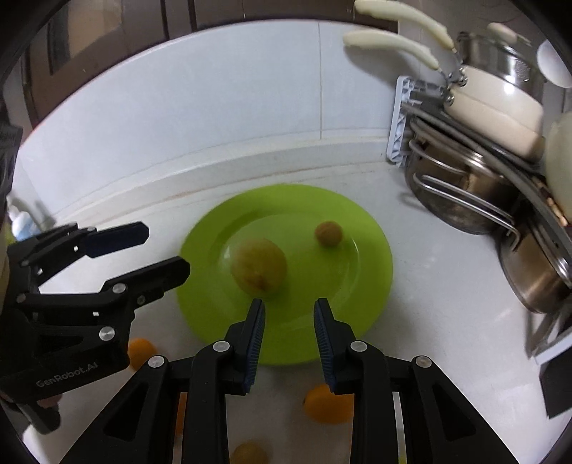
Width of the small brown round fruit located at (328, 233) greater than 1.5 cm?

Yes.

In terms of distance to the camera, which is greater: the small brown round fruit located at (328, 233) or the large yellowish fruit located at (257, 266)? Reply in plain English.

Seen from the camera, of the small brown round fruit located at (328, 233) and the large yellowish fruit located at (257, 266) the further one is the small brown round fruit.

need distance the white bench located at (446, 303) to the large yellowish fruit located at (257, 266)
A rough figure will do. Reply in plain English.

Measured point to point, the white bench located at (446, 303) and the large yellowish fruit located at (257, 266) are 19 cm apart.

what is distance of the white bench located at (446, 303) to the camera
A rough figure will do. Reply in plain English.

The white bench located at (446, 303) is at a depth of 18 cm.

